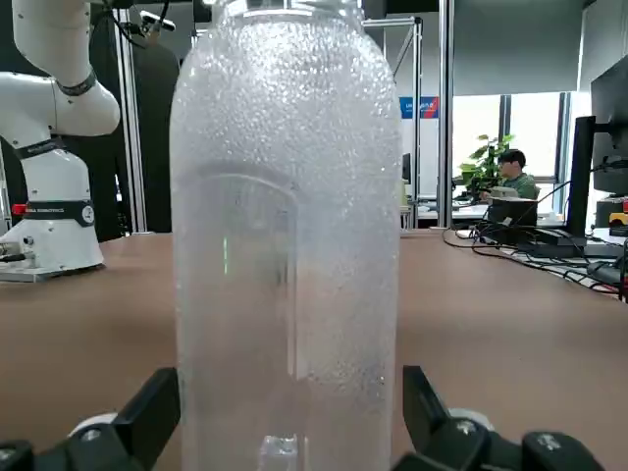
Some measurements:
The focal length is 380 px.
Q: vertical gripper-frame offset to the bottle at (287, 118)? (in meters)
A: 0.094 m up.
